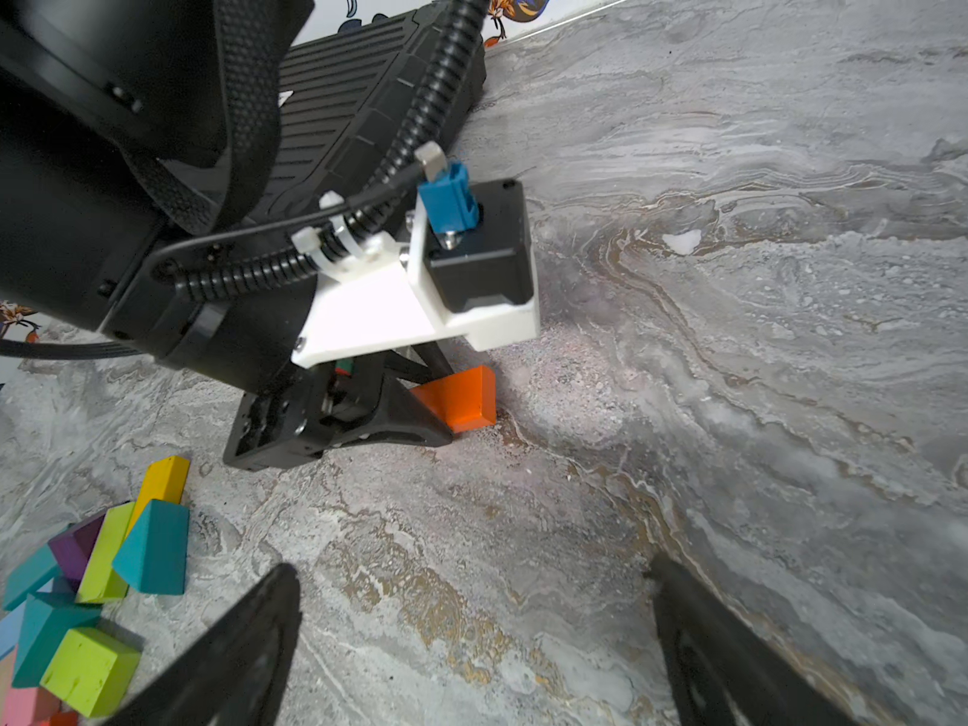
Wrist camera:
Input: lateral/vertical alignment correction for the lime-green block at (x=100, y=588)
Output: Left by 261 mm, down by 170 mm.
Input: left/right distance from the fingertips to the teal block at (x=152, y=553)
Output: Left by 213 mm.
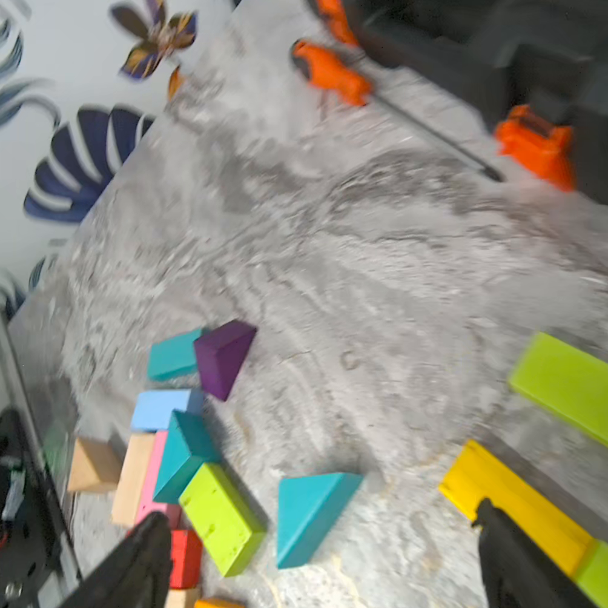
Input: lateral/vertical alignment correction for the orange latch at (x=537, y=142)
Output: Right by 109 mm, up by 62 mm.
Input: left/right distance from the fingertips to the yellow-green block at (x=231, y=531)
Output: Left by 60 mm.
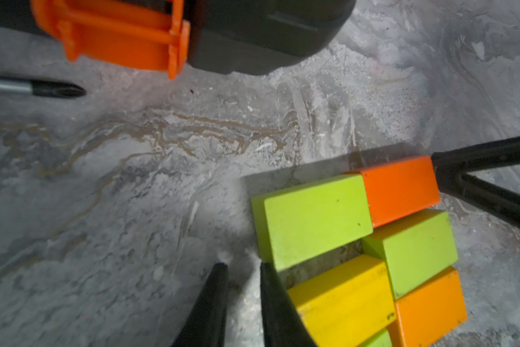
Input: lateral/vertical alignment correction for the lime brick at (x=378, y=344)
Output: Right by 66 mm, down by 38 mm.
Input: left/right distance from the fingertips to the green brick at (x=312, y=217)
Output: Right by 31 mm.
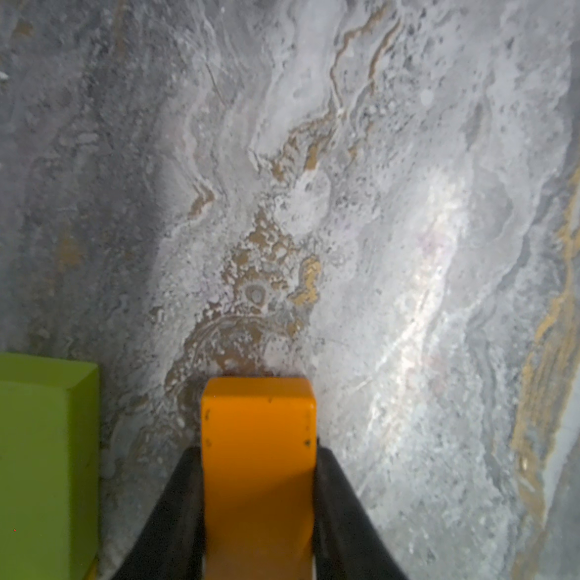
Input: lateral/vertical alignment correction for the green brick at (x=26, y=398)
Output: Left by 57 mm, up by 27 mm.
